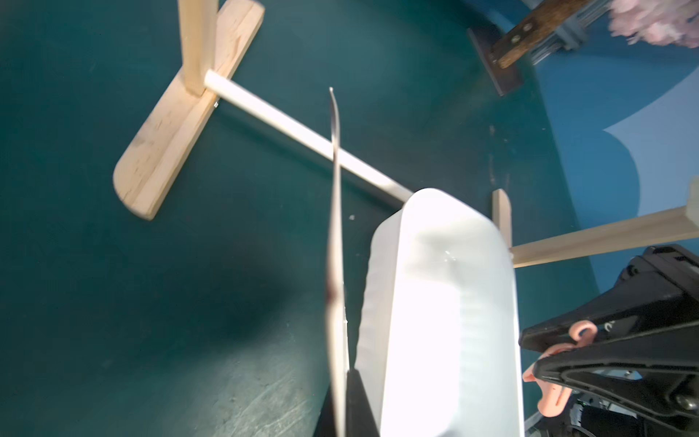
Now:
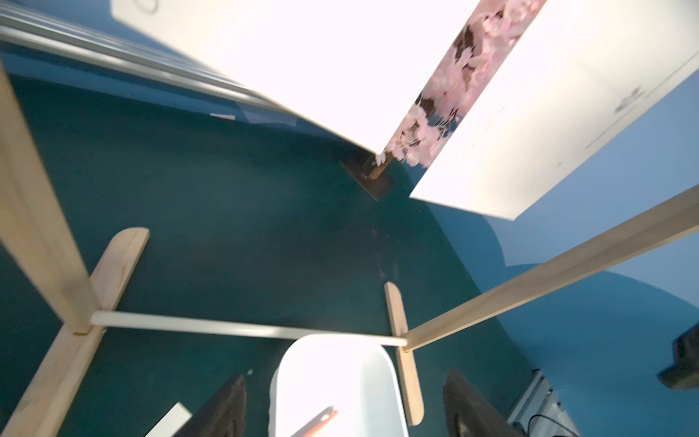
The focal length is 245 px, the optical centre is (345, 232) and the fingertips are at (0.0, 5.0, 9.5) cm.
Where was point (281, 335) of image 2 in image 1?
[391, 191]
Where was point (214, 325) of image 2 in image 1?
[329, 145]
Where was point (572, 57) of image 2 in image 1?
out of view
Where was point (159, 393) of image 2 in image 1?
[265, 196]
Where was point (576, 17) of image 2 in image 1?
out of view
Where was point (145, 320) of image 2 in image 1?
[259, 106]
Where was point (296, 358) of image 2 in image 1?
[417, 207]
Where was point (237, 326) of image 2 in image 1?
[351, 159]
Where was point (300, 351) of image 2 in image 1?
[421, 201]
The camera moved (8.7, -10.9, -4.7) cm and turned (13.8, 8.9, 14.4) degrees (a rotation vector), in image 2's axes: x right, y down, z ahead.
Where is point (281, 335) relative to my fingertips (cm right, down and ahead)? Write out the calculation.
Same point in image 1: (391, 191)
Lens distortion: small, but non-square pixels can throw off triangulation
Depth by eye ~ 31.6 cm
Right of the camera ~ -8.3 cm
Down from the camera ~ 12.4 cm
From the fingertips = (right, down, depth) - fingertips = (-8.3, 12.4, 31.6) - (0.0, 5.0, 9.5) = (-8.3, 7.4, 22.1) cm
Between the fingers? no
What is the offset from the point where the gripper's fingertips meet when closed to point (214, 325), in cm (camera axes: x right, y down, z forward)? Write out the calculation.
Same point in image 1: (329, 145)
Lens distortion: small, but non-square pixels can throw off triangulation
Depth by eye ~ 27.9 cm
Right of the camera ~ -15.0 cm
Down from the camera ~ 9.9 cm
From the fingertips = (right, down, depth) - fingertips = (-15.0, 9.9, 27.9) - (0.0, 5.0, 9.5) = (-15.0, 4.9, 18.4) cm
Between the fingers? no
